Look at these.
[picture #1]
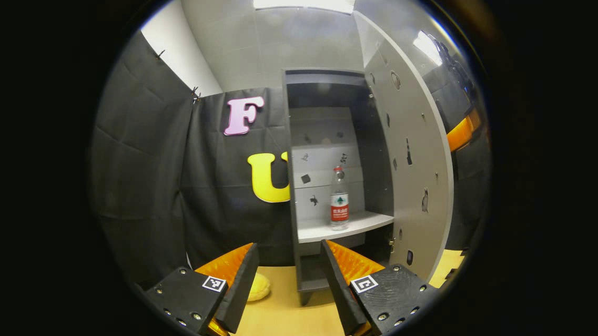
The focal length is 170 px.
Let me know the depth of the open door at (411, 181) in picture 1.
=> 433 millimetres
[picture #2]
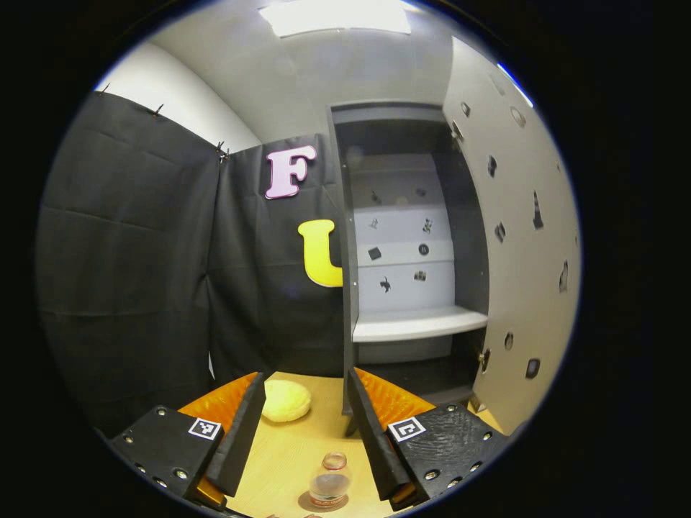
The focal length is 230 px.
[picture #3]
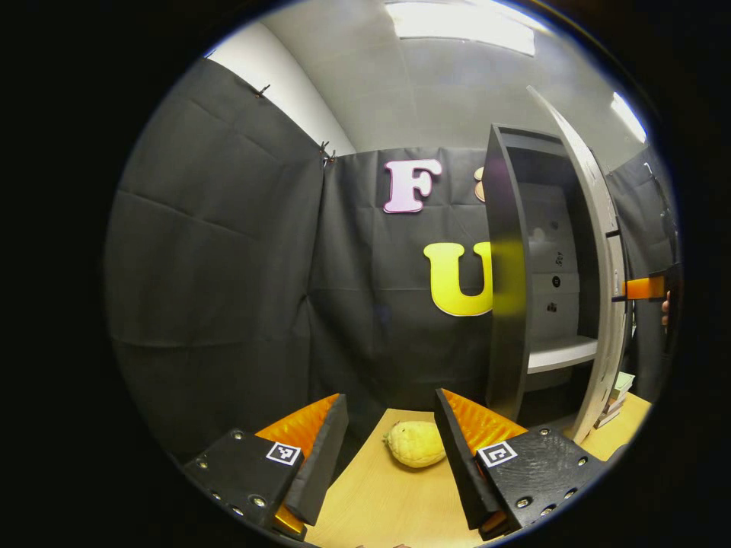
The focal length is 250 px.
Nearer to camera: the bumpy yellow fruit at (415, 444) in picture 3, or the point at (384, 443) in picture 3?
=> the bumpy yellow fruit at (415, 444) in picture 3
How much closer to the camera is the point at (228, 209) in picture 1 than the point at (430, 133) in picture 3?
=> 1678 millimetres
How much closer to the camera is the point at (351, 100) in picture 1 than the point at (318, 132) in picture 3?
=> 1465 millimetres
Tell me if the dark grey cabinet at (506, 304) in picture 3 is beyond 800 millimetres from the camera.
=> no
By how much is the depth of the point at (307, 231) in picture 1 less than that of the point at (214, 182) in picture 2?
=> 675 millimetres
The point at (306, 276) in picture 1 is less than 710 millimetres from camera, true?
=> yes
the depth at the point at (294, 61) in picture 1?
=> 2381 millimetres
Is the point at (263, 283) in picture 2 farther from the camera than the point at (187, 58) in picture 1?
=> no
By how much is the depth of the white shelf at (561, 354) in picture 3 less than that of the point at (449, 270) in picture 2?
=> 317 millimetres
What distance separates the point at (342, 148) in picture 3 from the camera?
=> 2733 millimetres
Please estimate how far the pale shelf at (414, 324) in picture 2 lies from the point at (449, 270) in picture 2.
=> 326 millimetres
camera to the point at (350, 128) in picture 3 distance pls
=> 2737 millimetres
